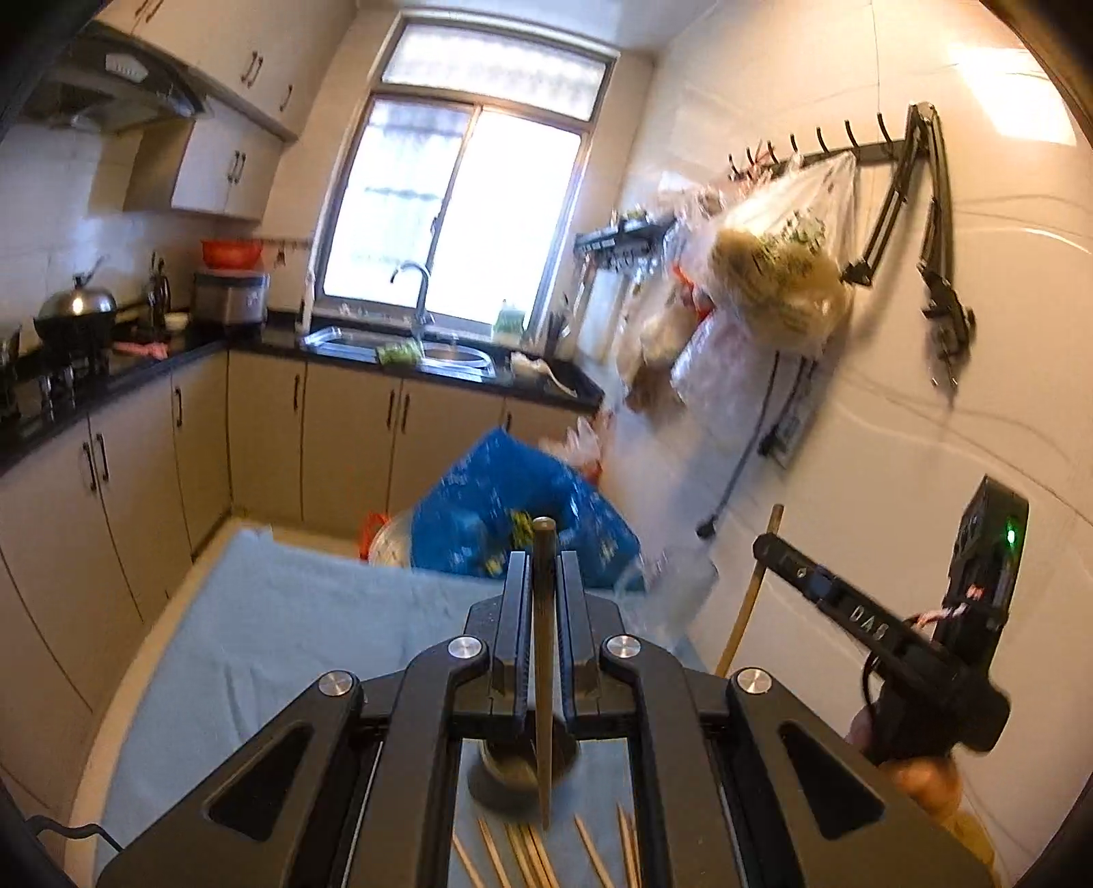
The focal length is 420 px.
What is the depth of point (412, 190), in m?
1.661
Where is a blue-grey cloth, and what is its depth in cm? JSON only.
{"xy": [274, 629], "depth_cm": 38.9}
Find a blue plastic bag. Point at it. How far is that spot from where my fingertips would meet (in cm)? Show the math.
Where the fingertips would meet: pixel (543, 565), depth ≈ 13.1 cm
Blue plastic bag: pixel (506, 513), depth ≈ 87.5 cm
Ahead = object depth - fingertip depth = 87.5 - 13.1 = 74.4 cm
Right of the fingertips ≈ -7.9 cm
Down from the fingertips ≈ 8.6 cm
Total distance = sqrt(ahead^2 + right^2 + down^2) = sqrt(74.4^2 + (-7.9)^2 + 8.6^2) = 75.3 cm
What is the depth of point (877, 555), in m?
0.407
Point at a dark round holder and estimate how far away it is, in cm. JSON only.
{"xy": [520, 772], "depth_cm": 25.9}
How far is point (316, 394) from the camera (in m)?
1.331
